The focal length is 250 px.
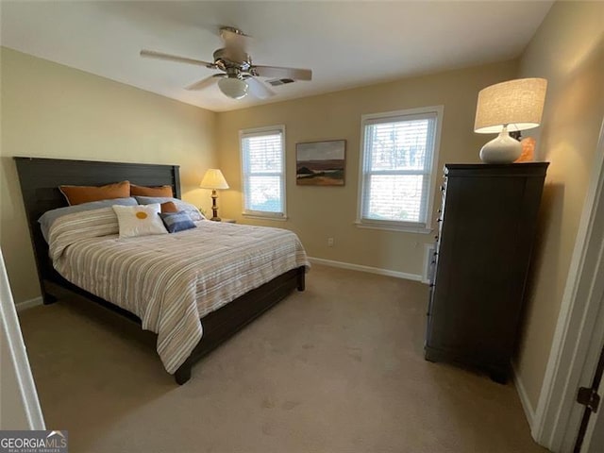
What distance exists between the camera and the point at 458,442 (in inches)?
50.6

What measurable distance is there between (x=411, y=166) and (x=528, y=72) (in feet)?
4.14

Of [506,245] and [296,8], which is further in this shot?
[296,8]

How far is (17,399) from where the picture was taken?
0.46 meters

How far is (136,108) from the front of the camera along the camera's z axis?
330cm

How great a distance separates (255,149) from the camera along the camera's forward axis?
167 inches

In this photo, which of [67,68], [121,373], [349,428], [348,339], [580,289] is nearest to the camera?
[580,289]

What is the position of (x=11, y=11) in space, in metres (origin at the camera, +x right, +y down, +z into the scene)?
(-2.11, -1.56, 1.84)

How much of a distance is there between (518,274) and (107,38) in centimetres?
361

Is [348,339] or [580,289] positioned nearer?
[580,289]

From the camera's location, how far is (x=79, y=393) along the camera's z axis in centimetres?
157

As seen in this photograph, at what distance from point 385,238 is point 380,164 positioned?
0.98 meters

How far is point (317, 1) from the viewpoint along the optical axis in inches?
69.1

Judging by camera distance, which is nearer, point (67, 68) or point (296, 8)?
point (296, 8)

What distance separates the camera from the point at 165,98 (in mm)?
3625

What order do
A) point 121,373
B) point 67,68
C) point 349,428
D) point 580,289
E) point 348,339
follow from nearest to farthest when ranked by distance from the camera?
point 580,289, point 349,428, point 121,373, point 348,339, point 67,68

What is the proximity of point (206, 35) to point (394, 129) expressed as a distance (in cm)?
226

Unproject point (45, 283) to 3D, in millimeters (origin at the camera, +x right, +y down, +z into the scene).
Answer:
(-2639, 588, 2609)

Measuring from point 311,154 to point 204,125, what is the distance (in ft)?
6.52

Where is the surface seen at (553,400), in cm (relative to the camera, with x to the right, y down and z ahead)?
(121, 84, 122)

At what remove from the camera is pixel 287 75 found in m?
2.12

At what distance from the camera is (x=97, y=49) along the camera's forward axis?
2.37 metres

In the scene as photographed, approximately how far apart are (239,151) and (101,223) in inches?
95.5
